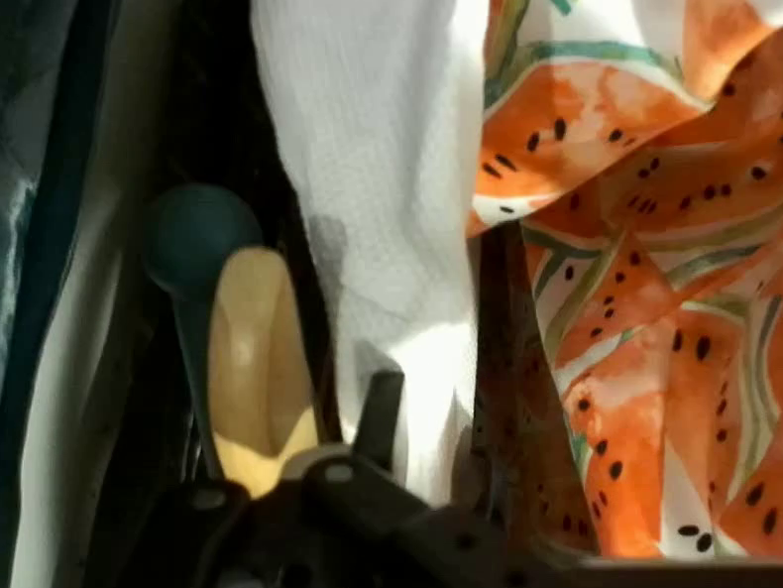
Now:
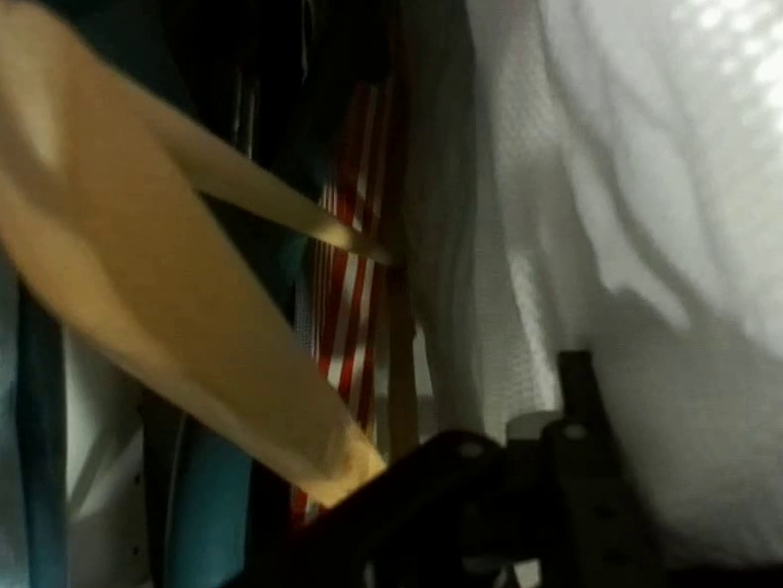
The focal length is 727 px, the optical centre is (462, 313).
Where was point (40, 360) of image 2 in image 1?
out of view
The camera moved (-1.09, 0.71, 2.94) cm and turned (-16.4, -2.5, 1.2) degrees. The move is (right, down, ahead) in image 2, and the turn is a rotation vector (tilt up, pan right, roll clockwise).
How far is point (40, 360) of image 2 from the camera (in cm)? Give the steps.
Match in image 1: out of view, so can't triangulate
Estimated depth ≈ 16.3 cm
